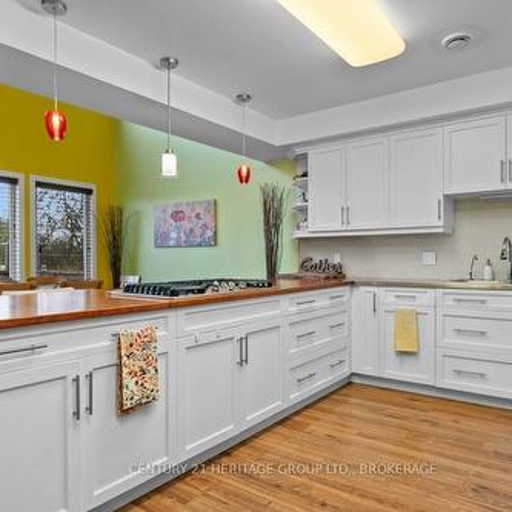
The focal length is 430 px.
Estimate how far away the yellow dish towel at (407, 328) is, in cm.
335.5
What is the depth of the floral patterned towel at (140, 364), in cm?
181.2
